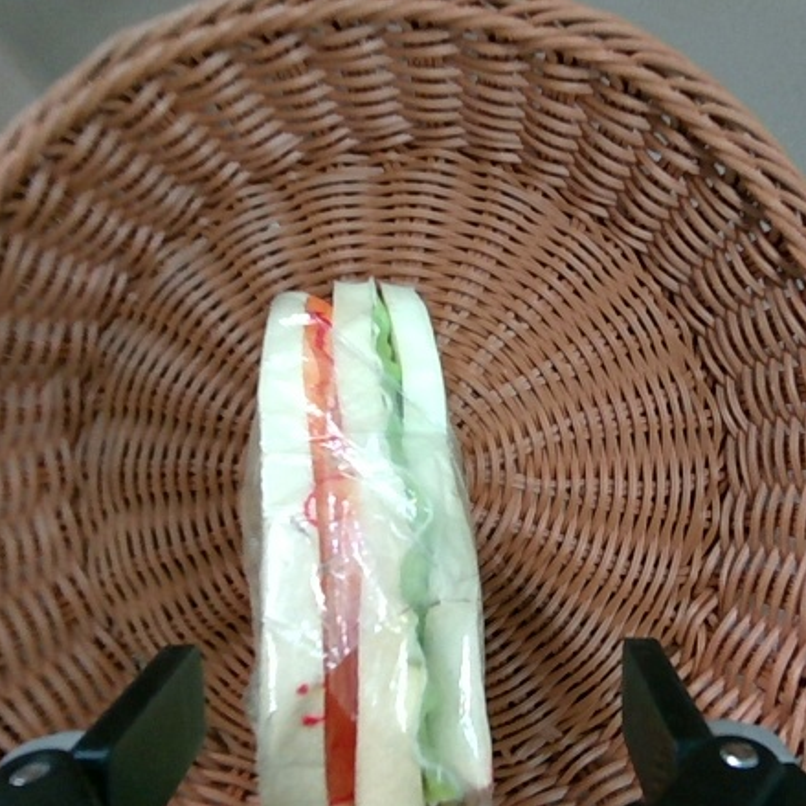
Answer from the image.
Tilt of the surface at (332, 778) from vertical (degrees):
63 degrees
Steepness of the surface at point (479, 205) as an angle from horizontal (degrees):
8 degrees
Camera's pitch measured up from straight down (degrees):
4 degrees
